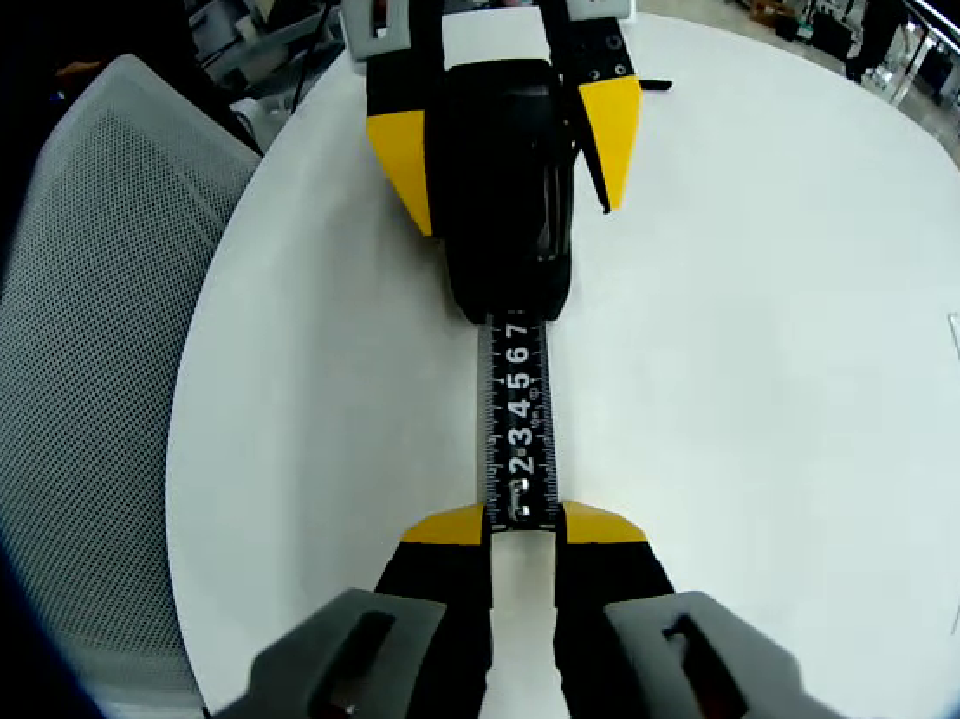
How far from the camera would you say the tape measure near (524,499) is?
Roughly 10.9 centimeters

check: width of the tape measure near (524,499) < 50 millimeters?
Yep

